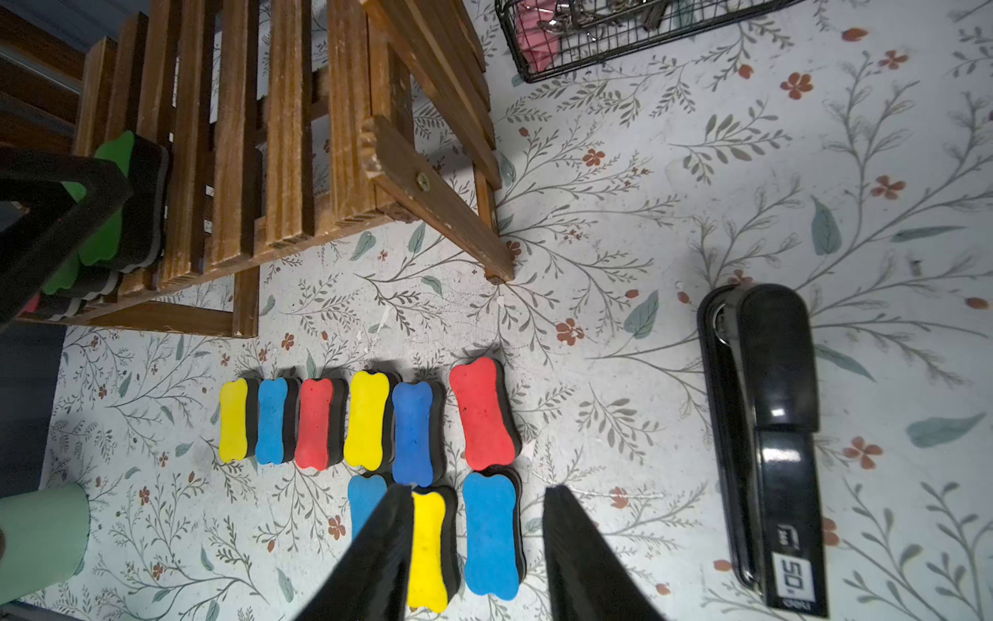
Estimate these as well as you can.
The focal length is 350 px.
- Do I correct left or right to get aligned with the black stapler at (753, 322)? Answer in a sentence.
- Relative to the end effector, the black stapler at (753, 322) falls on the right.
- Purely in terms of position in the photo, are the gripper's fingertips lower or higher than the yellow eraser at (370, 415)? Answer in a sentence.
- In the photo, the gripper's fingertips appear lower than the yellow eraser at (370, 415).
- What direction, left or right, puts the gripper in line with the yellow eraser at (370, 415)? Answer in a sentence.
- To grasp the yellow eraser at (370, 415), the jaws have to slide left.
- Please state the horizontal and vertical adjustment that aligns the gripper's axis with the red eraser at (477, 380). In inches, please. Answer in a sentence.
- To line the gripper up with the red eraser at (477, 380) in its own frame, it should move 0.2 in to the left and 2.9 in down.
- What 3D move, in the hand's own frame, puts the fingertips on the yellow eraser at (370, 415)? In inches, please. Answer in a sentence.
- In the end effector's own frame, reaching the yellow eraser at (370, 415) takes a move of 3.6 in to the left, 4.6 in down and 6.1 in forward.
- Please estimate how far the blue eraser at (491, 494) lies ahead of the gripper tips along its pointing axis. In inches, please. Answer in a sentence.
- The gripper's remaining advance to be level with the blue eraser at (491, 494) is 3.9 in.
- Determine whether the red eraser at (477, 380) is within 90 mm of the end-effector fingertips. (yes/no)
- no
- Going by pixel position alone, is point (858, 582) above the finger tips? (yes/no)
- No.
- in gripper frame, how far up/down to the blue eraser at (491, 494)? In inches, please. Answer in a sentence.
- The up/down offset of the blue eraser at (491, 494) from the tool axis, in the gripper frame, is 5.1 in down.
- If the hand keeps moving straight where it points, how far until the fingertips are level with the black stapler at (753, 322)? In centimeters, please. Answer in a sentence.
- The black stapler at (753, 322) lies ahead of the gripper tips, along the gripper axis, by 8.4 cm.
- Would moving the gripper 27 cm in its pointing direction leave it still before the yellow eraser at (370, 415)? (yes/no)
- no
